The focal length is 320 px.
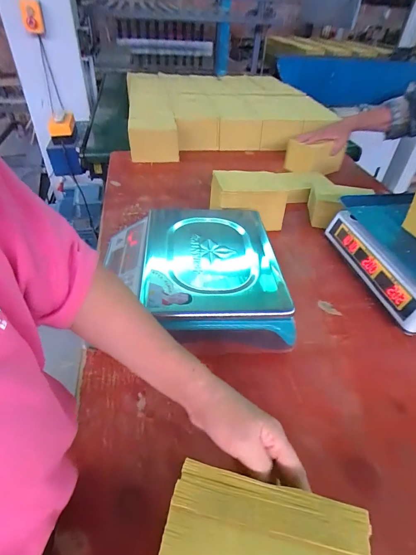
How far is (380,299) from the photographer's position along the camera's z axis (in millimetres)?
616

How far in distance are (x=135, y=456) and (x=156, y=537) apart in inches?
3.43

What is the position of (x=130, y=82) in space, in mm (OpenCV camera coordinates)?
(-324, -813, 1334)

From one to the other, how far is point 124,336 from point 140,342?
21 millimetres

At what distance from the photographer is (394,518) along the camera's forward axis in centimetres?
36.7

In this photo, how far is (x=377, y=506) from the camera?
1.228 ft

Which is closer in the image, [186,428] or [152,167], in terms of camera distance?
[186,428]

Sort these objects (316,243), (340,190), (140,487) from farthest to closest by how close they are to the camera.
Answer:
1. (340,190)
2. (316,243)
3. (140,487)

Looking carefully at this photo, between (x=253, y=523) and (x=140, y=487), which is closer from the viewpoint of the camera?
(x=253, y=523)

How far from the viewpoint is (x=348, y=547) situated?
252mm

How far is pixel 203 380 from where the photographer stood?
0.324m

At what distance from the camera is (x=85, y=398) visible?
1.469 feet

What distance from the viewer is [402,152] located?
2.199 meters

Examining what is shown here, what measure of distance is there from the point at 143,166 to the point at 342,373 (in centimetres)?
86.2

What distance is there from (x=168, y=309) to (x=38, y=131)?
155.7cm

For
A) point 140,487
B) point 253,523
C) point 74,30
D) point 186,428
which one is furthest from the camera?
point 74,30

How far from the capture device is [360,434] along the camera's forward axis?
0.439 metres

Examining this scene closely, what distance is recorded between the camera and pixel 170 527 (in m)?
0.256

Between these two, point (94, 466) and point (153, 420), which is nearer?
point (94, 466)

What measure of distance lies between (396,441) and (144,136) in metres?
0.983

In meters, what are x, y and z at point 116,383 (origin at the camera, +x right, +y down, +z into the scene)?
(-0.136, 0.157, 0.476)

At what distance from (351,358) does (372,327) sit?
0.092 metres

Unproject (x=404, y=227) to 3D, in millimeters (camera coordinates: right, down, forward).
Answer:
(402, -102, 656)
